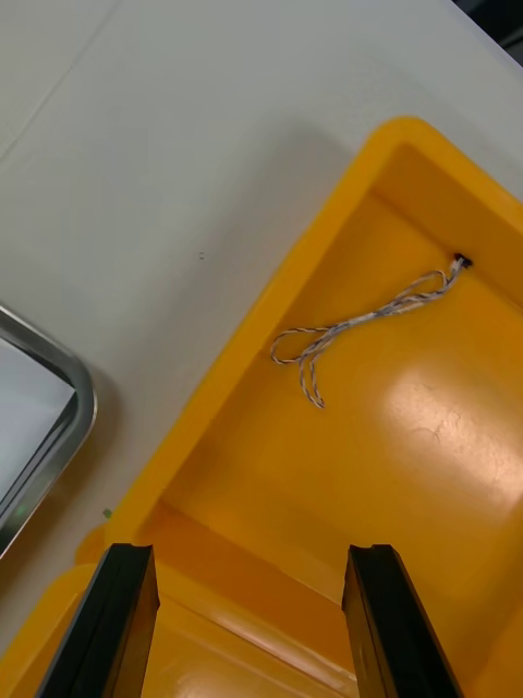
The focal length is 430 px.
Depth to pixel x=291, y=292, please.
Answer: About 9.5 inches.
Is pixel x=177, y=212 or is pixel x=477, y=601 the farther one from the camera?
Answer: Pixel x=477, y=601.
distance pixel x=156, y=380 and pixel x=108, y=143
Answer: About 6.4 inches.
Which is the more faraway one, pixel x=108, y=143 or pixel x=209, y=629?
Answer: Pixel x=108, y=143.
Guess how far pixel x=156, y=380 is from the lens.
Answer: About 11.8 inches.
